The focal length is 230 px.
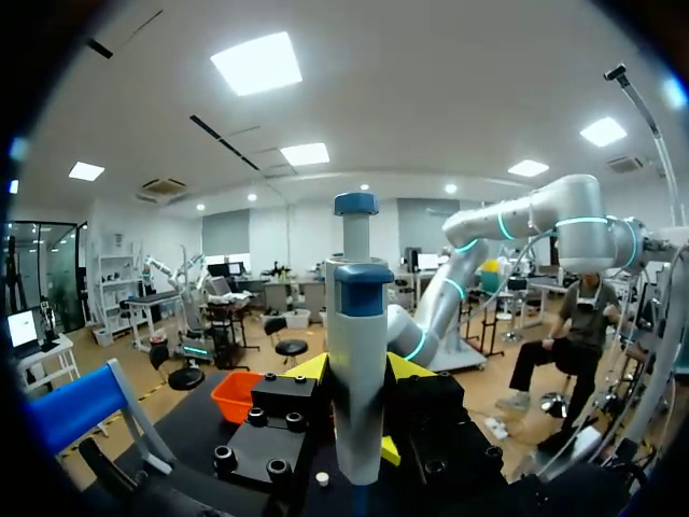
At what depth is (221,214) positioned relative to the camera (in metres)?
5.33

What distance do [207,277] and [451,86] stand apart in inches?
147.14

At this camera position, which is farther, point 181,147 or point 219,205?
point 219,205

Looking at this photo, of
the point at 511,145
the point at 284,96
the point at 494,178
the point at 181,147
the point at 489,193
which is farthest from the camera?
the point at 489,193

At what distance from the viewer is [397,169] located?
359.1 cm

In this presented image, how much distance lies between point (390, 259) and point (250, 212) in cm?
372.2

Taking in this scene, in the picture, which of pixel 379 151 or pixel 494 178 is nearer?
pixel 379 151

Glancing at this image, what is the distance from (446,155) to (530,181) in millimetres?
2316

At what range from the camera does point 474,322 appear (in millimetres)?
3433

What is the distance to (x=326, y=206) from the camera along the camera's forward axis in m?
5.17

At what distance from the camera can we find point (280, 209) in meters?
5.26

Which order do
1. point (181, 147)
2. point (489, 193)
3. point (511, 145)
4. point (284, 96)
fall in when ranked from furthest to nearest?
point (489, 193) → point (511, 145) → point (181, 147) → point (284, 96)

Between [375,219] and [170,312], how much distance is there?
17.764ft

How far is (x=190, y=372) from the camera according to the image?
4.206 feet

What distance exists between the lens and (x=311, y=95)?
63.10 inches

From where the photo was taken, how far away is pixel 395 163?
3408 millimetres

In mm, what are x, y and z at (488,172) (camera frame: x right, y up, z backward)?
(2461, 1795, -3460)

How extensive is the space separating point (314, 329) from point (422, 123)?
10.776 ft

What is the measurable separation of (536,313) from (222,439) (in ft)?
15.59

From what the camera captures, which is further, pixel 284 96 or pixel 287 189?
pixel 287 189

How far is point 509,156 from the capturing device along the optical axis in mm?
2600

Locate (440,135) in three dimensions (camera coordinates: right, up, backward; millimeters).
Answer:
(1064, 1679, -2361)

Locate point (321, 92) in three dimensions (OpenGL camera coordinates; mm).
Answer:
(-306, 1583, -1572)
